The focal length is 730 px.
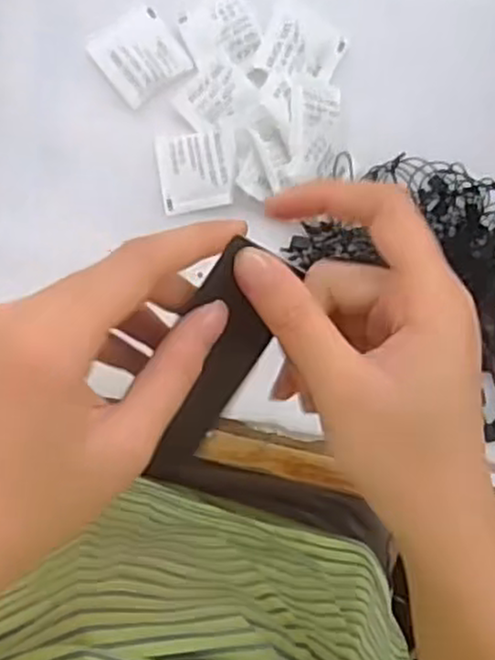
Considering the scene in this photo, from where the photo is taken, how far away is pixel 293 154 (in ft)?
1.249

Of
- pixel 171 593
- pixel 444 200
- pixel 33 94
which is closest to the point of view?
pixel 171 593

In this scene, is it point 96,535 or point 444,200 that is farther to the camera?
point 444,200

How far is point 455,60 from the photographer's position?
424 millimetres

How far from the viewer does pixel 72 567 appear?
0.336 metres

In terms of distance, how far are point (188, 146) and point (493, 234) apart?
0.171 metres

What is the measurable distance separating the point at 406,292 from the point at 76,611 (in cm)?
19.9

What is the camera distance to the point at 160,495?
0.411 meters

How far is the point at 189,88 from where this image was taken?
38.7 cm

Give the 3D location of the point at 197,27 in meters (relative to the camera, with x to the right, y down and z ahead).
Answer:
(-0.027, -0.156, 0.391)

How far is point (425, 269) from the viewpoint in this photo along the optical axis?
0.247 metres

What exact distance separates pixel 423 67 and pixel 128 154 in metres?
0.170

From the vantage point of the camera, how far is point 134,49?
38.3 cm

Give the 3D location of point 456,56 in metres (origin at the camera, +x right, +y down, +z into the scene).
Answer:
(0.113, -0.149, 0.424)

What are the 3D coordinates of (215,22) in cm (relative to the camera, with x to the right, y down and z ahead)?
(-1.8, -15.9, 39.2)

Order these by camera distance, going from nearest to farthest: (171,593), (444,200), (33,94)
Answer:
(171,593)
(33,94)
(444,200)

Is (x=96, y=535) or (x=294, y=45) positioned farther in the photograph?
(x=294, y=45)

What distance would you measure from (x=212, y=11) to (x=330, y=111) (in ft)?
0.264

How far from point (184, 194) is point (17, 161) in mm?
86

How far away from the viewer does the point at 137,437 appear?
0.231m

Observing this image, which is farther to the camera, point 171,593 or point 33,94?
point 33,94

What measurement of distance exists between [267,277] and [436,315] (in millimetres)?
57

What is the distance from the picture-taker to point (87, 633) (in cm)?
30.5
